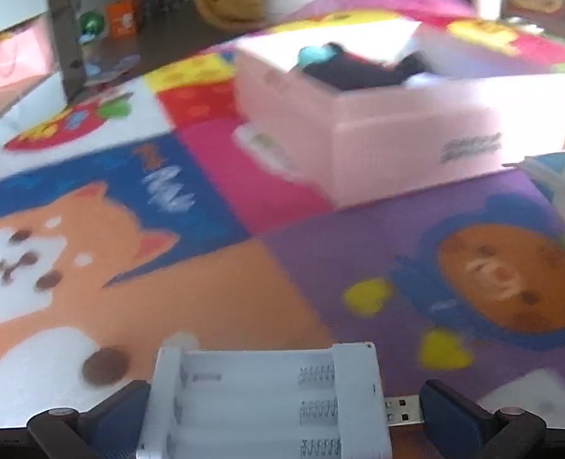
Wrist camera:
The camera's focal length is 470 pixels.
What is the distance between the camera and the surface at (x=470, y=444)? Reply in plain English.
Measured from the camera, the surface at (x=470, y=444) is 10.2 cm away.
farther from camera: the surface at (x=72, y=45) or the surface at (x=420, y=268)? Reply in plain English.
From the camera's viewpoint, the farther of the surface at (x=72, y=45) and the surface at (x=420, y=268) is the surface at (x=72, y=45).
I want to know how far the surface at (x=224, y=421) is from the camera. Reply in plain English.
In camera coordinates, the surface at (x=224, y=421) has a depth of 12.8 cm.
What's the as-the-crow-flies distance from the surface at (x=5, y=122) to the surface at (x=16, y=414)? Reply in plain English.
The real-world distance between the surface at (x=5, y=122) and the surface at (x=16, y=414) is approximately 183.8 cm.
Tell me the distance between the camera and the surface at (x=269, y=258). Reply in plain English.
The surface at (x=269, y=258) appears at a camera distance of 24.0 cm.
